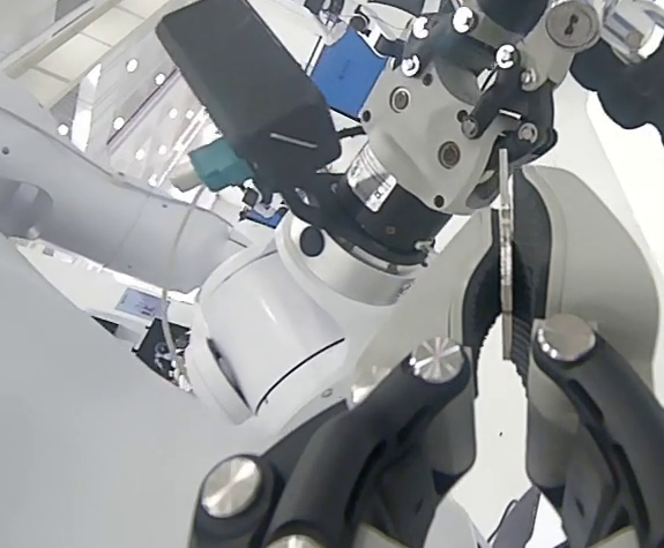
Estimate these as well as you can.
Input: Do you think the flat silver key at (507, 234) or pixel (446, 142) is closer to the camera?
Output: flat silver key at (507, 234)
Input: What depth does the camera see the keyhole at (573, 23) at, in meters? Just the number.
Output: 0.162
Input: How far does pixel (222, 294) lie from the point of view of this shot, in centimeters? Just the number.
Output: 33.4
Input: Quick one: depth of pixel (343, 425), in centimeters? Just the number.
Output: 8.2
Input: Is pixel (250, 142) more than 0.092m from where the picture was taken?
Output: yes
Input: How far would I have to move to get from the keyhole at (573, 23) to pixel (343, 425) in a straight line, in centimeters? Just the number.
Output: 15.1
